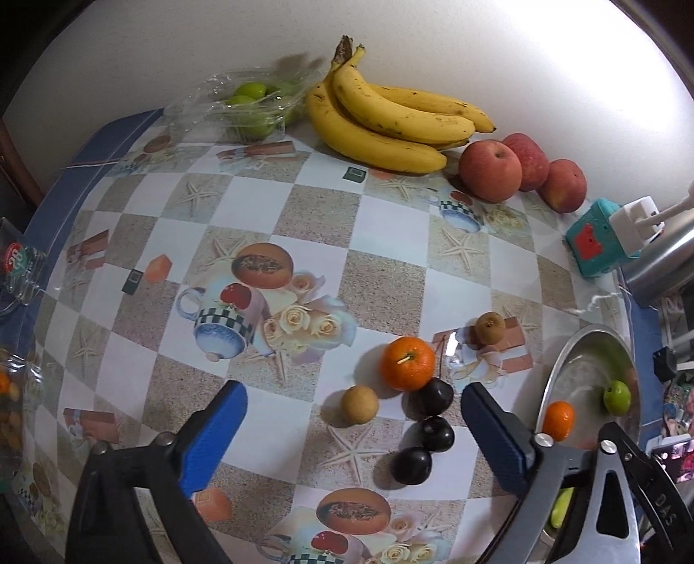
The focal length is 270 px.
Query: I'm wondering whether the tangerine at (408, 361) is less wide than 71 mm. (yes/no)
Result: yes
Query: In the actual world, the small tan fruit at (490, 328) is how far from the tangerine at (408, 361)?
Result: approximately 76 mm
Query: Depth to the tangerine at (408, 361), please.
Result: approximately 163 mm
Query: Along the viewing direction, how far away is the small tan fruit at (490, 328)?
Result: approximately 185 mm
